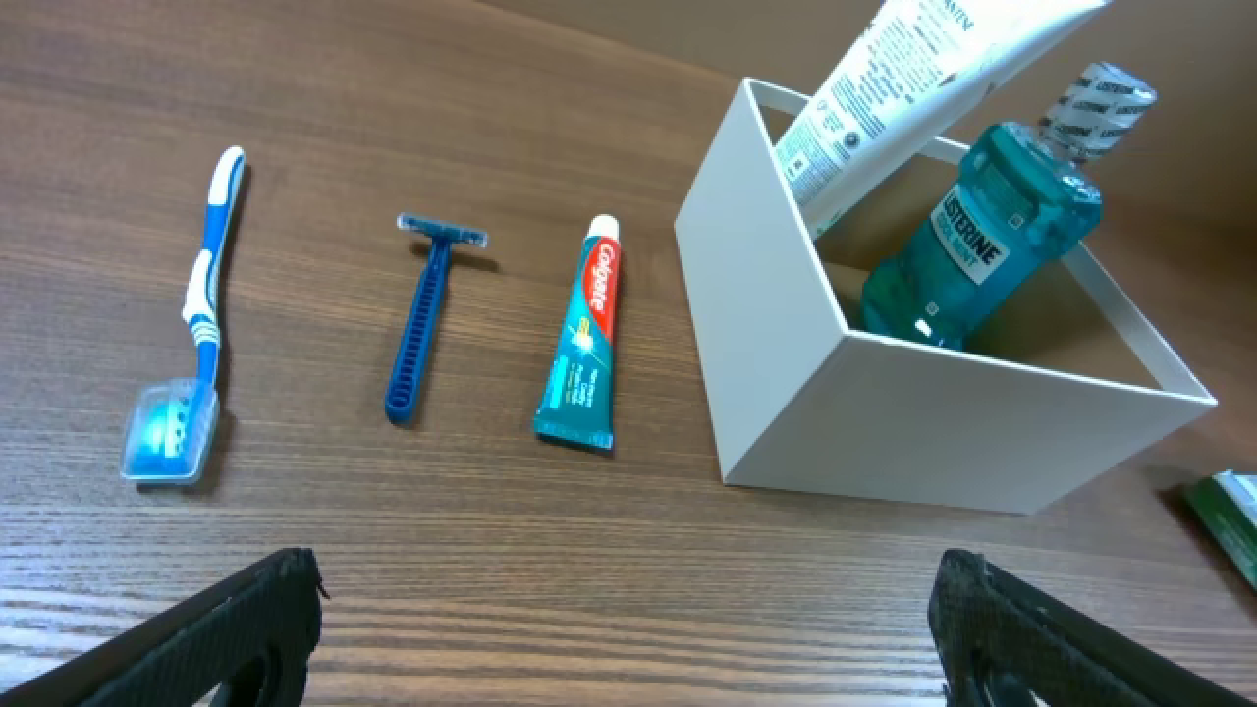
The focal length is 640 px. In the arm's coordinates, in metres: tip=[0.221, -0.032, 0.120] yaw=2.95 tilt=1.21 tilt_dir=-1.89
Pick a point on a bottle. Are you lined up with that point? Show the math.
Bottle: pixel (1018, 209)
Going straight down, the gripper lands: below the image
Error right in the image ≈ 0.206 m
Error up in the image ≈ 0.220 m
Image right, in the arm's axes = (cos(yaw), sin(yaw)) = (cos(2.95), sin(2.95)) = (-0.982, 0.190)
Image up, in the arm's axes = (-sin(yaw), cos(yaw)) = (-0.190, -0.982)
Move = error right × image right + error up × image up = 0.206 × (-0.982, 0.190) + 0.220 × (-0.190, -0.982) = (-0.244, -0.177) m
New position = tip + move = (0.221, -0.032) + (-0.244, -0.177) = (-0.023, -0.209) m
Length of the move = √((-0.244)² + (-0.177)²) = 0.301 m
Lined up (within 0.02 m)? 0.301 ≥ 0.02, so no
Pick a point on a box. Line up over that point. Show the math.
Box: pixel (857, 413)
Going straight down, the gripper lands: below the image
Error right in the image ≈ 0.118 m
Error up in the image ≈ 0.111 m
Image right, in the arm's axes = (cos(yaw), sin(yaw)) = (cos(2.95), sin(2.95)) = (-0.982, 0.190)
Image up, in the arm's axes = (-sin(yaw), cos(yaw)) = (-0.190, -0.982)
Move = error right × image right + error up × image up = 0.118 × (-0.982, 0.190) + 0.111 × (-0.190, -0.982) = (-0.137, -0.087) m
New position = tip + move = (0.221, -0.032) + (-0.137, -0.087) = (0.084, -0.119) m
Length of the move = √((-0.137)² + (-0.087)²) = 0.162 m
Lined up before the move (within 0.02 m)? 0.162 ≥ 0.02, so no
